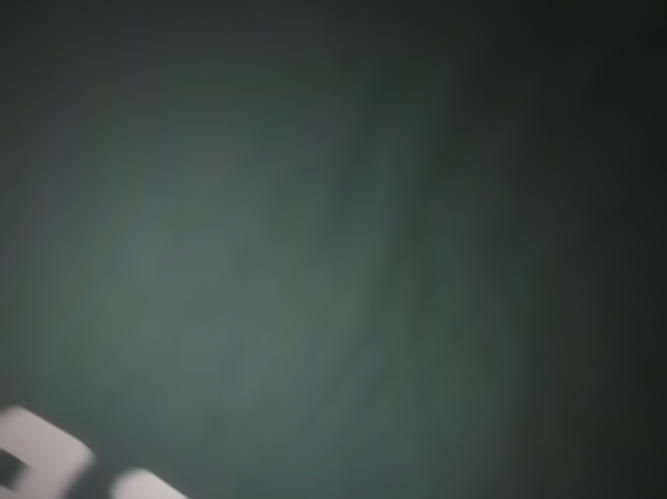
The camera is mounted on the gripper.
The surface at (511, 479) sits 28.0 centimetres from the camera.
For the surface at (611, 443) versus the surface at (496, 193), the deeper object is the surface at (496, 193).
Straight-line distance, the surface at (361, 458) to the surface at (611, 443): 5.7 centimetres.
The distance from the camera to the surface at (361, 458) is 29.4 centimetres.
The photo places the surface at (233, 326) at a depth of 32.5 centimetres.
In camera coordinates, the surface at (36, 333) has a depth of 34.2 centimetres.
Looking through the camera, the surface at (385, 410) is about 29.9 centimetres away.
